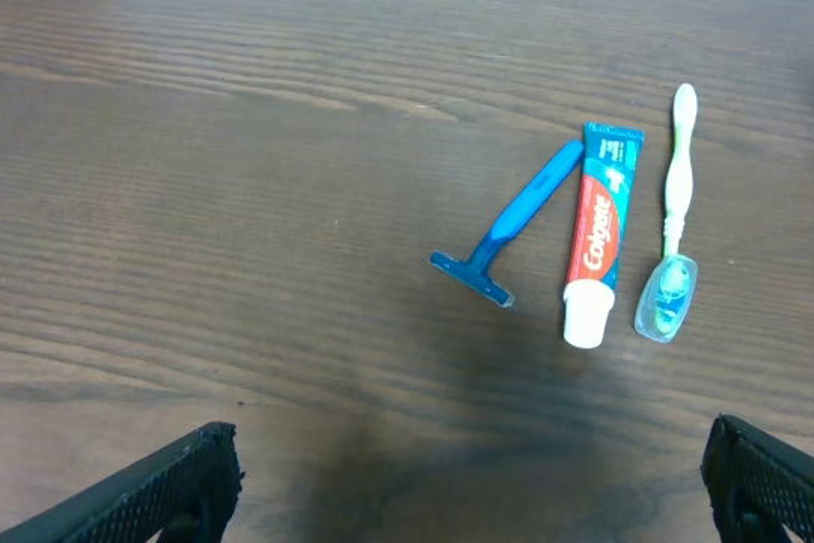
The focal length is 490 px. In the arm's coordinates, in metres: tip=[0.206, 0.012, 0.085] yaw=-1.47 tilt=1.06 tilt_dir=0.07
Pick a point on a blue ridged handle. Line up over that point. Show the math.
Blue ridged handle: pixel (523, 208)
Where the gripper would land: (444, 518)
Error right in the picture ≈ 0.035 m
Error up in the picture ≈ 0.134 m
Picture right, in the arm's axes = (cos(yaw), sin(yaw)) = (cos(-1.47), sin(-1.47)) = (0.101, -0.995)
Picture up, in the arm's axes = (-sin(yaw), cos(yaw)) = (0.995, 0.101)
Move = error right × picture right + error up × picture up = 0.035 × (0.101, -0.995) + 0.134 × (0.995, 0.101) = (0.137, -0.021) m
Target = tip + move = (0.206, 0.012) + (0.137, -0.021) = (0.343, -0.009) m
Length of the move = √(0.137² + (-0.021)²) = 0.139 m
Lined up already (within 0.02 m)? 0.139 ≥ 0.02, so no
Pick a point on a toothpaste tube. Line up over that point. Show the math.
Toothpaste tube: pixel (614, 144)
Where the gripper would land: (444, 518)
Error right in the picture ≈ 0.089 m
Error up in the picture ≈ 0.186 m
Picture right, in the arm's axes = (cos(yaw), sin(yaw)) = (cos(-1.47), sin(-1.47)) = (0.101, -0.995)
Picture up, in the arm's axes = (-sin(yaw), cos(yaw)) = (0.995, 0.101)
Move = error right × picture right + error up × picture up = 0.089 × (0.101, -0.995) + 0.186 × (0.995, 0.101) = (0.194, -0.070) m
Target = tip + move = (0.206, 0.012) + (0.194, -0.070) = (0.400, -0.058) m
Length of the move = √(0.194² + (-0.070)²) = 0.206 m
Lined up already (within 0.02 m)? 0.206 ≥ 0.02, so no
